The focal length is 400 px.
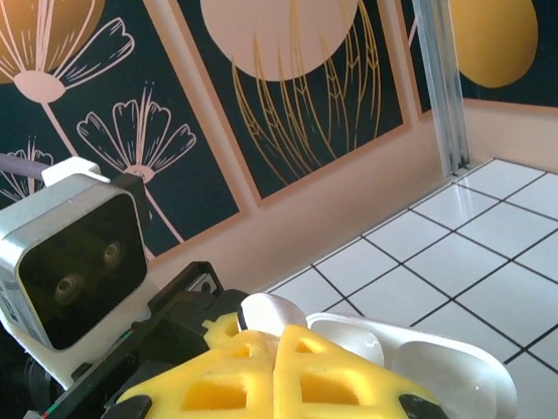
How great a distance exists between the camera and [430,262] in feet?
1.894

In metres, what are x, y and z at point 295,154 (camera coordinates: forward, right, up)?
(0.683, 0.028, 0.094)

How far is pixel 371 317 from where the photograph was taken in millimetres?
531

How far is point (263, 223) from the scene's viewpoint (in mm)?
696

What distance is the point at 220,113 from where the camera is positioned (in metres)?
0.609

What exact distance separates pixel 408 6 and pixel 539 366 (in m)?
0.572

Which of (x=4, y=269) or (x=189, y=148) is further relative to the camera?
(x=189, y=148)

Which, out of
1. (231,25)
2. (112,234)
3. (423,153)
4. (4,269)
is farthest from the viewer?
(423,153)

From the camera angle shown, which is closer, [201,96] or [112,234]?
[112,234]

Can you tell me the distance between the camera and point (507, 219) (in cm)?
59.9

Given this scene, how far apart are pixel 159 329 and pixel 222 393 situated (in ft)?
0.285

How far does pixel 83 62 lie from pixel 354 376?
0.565 m

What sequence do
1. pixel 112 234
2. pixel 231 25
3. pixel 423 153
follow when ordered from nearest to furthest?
pixel 112 234
pixel 231 25
pixel 423 153

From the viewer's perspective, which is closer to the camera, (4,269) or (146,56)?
(4,269)

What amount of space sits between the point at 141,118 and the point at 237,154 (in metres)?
0.157

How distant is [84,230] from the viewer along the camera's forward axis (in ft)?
0.395

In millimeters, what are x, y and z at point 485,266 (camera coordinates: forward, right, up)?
(537, 276, -76)

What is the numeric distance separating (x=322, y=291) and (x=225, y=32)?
0.409m

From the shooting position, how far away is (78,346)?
0.452ft

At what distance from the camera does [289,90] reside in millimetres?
643

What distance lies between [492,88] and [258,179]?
0.424 meters

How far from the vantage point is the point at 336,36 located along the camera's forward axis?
647 mm

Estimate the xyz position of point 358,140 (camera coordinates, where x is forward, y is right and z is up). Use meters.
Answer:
(0.724, 0.143, 0.125)
